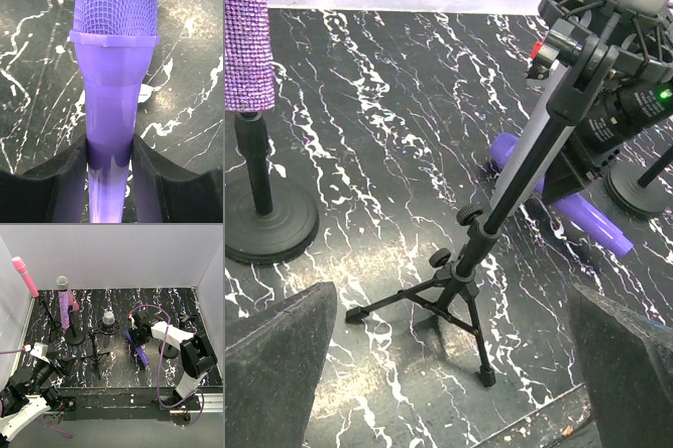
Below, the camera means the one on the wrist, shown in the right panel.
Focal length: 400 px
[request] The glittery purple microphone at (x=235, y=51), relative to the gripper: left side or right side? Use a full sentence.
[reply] With the gripper as reference, the glittery purple microphone at (x=235, y=51) sits to the left.
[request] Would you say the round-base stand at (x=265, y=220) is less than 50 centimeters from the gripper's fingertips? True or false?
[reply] True
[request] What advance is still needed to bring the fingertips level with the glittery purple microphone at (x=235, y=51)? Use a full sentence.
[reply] The approach depth from the fingertips to the glittery purple microphone at (x=235, y=51) is about 5 inches.
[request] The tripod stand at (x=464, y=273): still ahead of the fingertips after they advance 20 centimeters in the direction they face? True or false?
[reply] False
